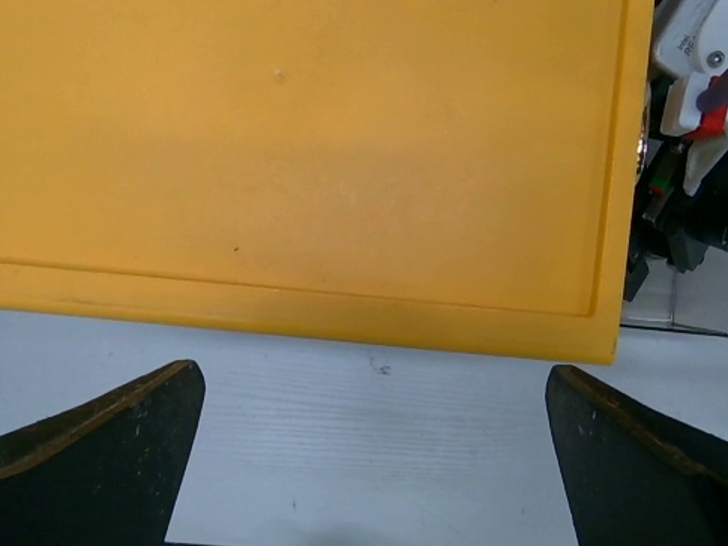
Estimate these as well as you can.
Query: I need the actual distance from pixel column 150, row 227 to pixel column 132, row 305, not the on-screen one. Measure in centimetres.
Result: approximately 2.5 cm
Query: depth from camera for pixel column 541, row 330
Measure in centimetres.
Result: approximately 18.0 cm
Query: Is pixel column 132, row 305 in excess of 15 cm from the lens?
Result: yes
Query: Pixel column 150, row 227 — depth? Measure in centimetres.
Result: approximately 19.0 cm
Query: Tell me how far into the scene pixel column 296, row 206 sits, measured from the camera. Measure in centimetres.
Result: approximately 18.8 cm
